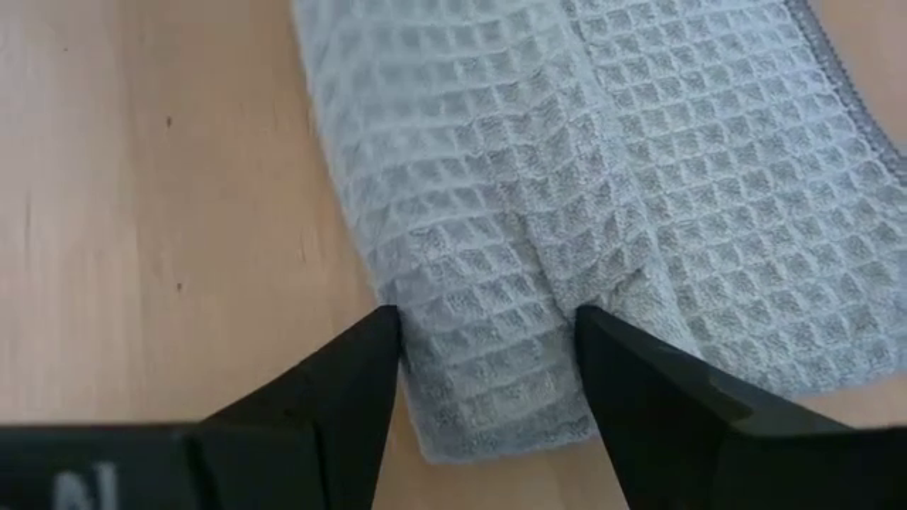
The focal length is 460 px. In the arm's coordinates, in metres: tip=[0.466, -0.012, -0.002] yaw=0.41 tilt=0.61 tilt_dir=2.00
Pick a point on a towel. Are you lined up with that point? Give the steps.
Towel: at (621, 155)
Where the gripper would land if lowered vertically: (495, 333)
Gap right in the picture ≈ 0.031 m
Gap up in the picture ≈ 0.043 m
Picture right, in the arm's axes = (cos(yaw), sin(yaw)) = (cos(0.41), sin(0.41)) = (0.917, 0.399)
Picture up, in the arm's axes = (-sin(yaw), cos(yaw)) = (-0.399, 0.917)
Move = gap right × picture right + gap up × picture up = 0.031 × (0.917, 0.399) + 0.043 × (-0.399, 0.917) = (0.011, 0.052) m
Goal = tip + move = (0.466, -0.012) + (0.011, 0.052) = (0.477, 0.040) m
Distance to move = √(0.011² + 0.052²) = 0.053 m
Lined up (within 0.02 m)? 0.053 ≥ 0.02, so no
